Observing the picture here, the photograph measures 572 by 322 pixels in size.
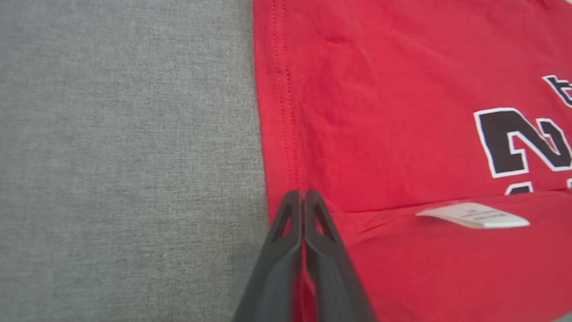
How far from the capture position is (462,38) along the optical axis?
189mm

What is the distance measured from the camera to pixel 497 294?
5.22 inches

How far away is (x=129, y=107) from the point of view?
0.465 feet

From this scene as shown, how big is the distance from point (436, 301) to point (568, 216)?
0.339 ft

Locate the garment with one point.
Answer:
[400, 75]

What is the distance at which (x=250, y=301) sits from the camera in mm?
62

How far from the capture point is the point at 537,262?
0.140m

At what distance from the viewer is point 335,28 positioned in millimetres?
164

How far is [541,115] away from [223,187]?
0.212m

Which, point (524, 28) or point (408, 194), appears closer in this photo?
point (408, 194)

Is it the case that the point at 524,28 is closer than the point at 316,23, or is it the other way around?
the point at 316,23

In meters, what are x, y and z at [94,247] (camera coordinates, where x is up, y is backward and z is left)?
(-0.037, -0.121, 0.081)

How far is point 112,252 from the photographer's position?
12.1 centimetres

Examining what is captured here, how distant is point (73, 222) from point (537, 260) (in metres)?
0.234

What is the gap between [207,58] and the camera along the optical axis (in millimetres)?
158

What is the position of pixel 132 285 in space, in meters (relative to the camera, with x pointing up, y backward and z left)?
(-0.053, -0.119, 0.064)

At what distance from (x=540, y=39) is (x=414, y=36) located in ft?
0.380

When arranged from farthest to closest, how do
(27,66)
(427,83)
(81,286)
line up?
(427,83) → (27,66) → (81,286)
